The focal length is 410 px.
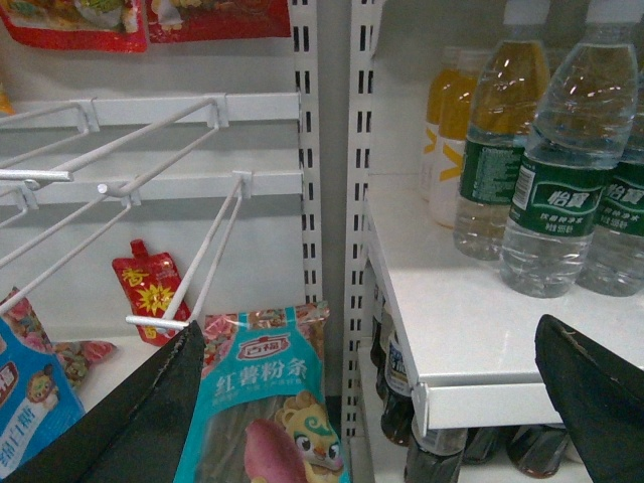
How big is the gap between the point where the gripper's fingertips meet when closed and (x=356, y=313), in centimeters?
59.1

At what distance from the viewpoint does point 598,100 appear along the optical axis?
27.3 cm

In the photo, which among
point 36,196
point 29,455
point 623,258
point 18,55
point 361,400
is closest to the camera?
point 623,258

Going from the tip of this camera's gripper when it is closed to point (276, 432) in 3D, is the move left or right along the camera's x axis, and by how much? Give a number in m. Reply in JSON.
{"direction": "left", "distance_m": 0.071}

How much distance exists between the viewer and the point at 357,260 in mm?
633

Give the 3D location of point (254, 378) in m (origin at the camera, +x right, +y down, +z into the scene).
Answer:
(-0.100, 0.164, 0.524)

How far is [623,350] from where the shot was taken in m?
0.295

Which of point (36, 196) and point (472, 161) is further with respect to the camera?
point (36, 196)

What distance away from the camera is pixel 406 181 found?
0.561 meters

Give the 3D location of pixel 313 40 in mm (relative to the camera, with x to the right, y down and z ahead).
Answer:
(-22, -253, 479)

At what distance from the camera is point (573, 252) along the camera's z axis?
1.059ft

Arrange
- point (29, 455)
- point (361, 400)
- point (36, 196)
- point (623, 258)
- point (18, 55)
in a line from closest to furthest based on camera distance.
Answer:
point (623, 258)
point (29, 455)
point (18, 55)
point (36, 196)
point (361, 400)

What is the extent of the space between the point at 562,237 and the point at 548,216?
0.022m

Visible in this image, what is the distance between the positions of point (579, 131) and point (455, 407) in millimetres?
209

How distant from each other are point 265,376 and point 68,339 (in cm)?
36.7

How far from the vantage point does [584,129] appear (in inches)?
10.97

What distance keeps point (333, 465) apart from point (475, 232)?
0.289 meters

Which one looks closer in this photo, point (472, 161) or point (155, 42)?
point (472, 161)

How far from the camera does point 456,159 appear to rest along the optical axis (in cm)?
41.4

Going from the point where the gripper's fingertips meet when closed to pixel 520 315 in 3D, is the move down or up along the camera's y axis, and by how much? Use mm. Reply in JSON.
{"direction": "down", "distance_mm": 29}

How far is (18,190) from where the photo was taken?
478mm

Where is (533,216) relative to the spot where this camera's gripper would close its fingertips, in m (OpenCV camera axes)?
(0.151, -0.051, 0.217)

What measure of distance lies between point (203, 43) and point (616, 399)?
501mm

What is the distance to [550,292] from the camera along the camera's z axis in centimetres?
34.6

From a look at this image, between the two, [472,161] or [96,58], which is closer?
[472,161]

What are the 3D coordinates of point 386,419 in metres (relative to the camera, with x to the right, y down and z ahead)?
(0.076, 0.229, 0.554)

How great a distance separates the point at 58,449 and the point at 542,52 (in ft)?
1.287
